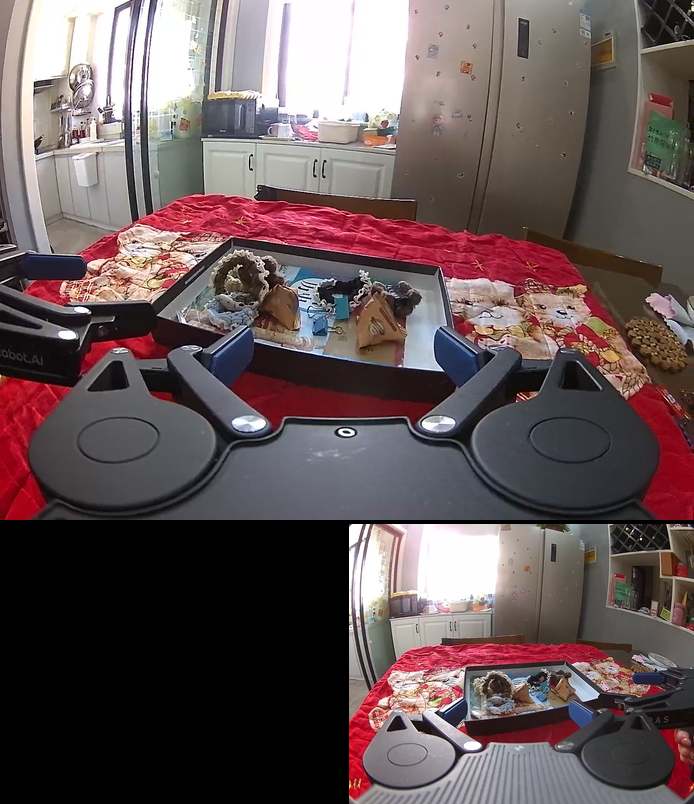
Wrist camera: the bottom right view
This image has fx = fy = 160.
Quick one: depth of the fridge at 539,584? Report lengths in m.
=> Roughly 1.415 m.
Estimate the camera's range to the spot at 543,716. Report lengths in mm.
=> Roughly 286 mm.
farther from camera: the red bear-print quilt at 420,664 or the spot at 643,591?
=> The spot at 643,591.
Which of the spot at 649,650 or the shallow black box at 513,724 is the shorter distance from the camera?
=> The shallow black box at 513,724.
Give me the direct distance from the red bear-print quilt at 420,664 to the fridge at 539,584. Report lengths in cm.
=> Roughly 130.0 cm.
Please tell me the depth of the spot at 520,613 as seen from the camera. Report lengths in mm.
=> Roughly 1498 mm.
